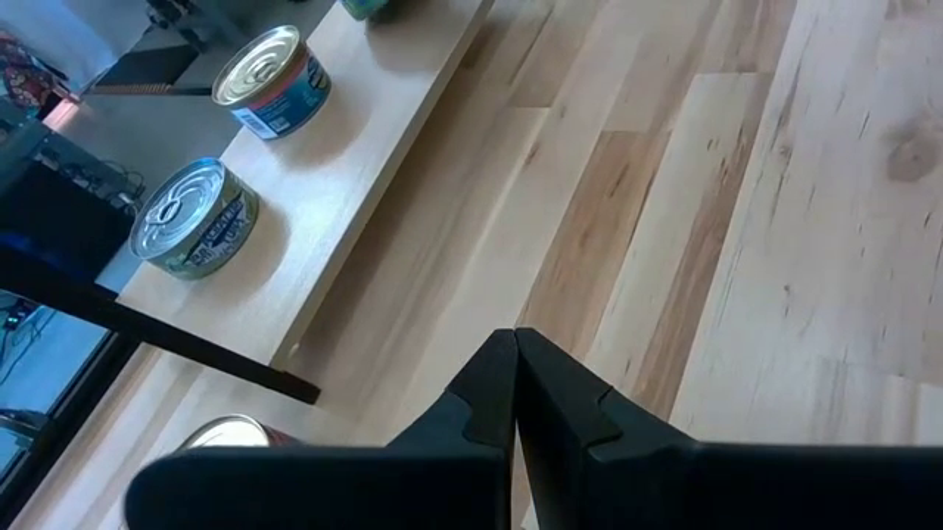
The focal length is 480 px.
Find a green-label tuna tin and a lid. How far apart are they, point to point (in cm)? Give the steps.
Green-label tuna tin: pixel (198, 215), depth ~ 31.3 cm
Lid: pixel (257, 65), depth ~ 37.0 cm
Offset in the image plane ~ 12.4 cm
Depth offset = 37.0 - 31.3 = 5.7 cm
Straight-line distance = sqrt(offset in the image plane**2 + depth offset**2) = sqrt(12.4**2 + 5.7**2) = 13.6 cm
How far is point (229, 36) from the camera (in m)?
3.27
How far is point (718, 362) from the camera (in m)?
0.21
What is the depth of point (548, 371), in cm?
8.2
